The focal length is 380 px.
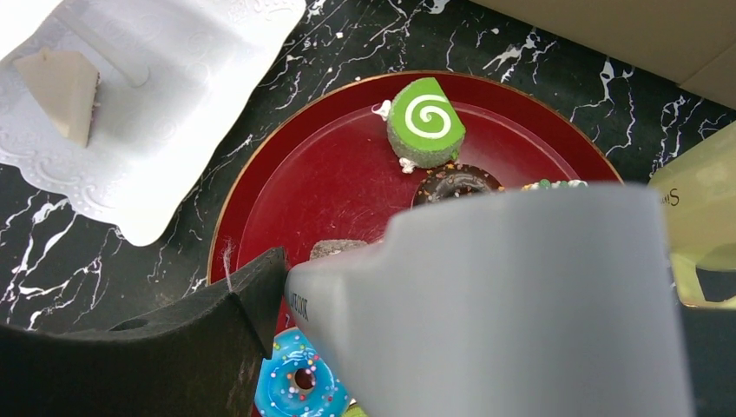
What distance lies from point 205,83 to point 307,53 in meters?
0.094

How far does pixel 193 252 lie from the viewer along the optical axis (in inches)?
11.78

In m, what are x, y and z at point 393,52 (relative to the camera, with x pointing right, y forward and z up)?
(0.022, 0.327, 0.139)

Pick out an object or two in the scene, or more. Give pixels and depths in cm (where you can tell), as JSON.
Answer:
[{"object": "green roll", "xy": [425, 122], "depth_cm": 26.7}, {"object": "blue donut", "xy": [299, 382]}, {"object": "pale wedge cake", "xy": [61, 82], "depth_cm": 29.9}]

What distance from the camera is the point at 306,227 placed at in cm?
29.2

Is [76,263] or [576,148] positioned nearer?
[576,148]

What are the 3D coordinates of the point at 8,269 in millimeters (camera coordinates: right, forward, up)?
(-299, 309, -48)

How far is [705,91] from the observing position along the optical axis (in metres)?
0.278

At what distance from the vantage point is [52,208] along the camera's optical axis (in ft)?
1.047

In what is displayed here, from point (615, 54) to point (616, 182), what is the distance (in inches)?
4.31

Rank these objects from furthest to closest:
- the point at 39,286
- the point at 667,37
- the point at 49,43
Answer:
the point at 49,43 → the point at 39,286 → the point at 667,37

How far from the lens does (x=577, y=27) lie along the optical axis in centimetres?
28.8

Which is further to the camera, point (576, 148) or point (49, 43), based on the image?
point (49, 43)

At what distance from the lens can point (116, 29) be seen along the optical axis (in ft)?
1.153

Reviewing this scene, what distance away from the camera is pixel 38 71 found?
0.296 m

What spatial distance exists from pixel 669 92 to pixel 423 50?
0.656 ft

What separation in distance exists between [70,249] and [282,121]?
0.673 feet

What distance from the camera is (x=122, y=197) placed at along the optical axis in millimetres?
302
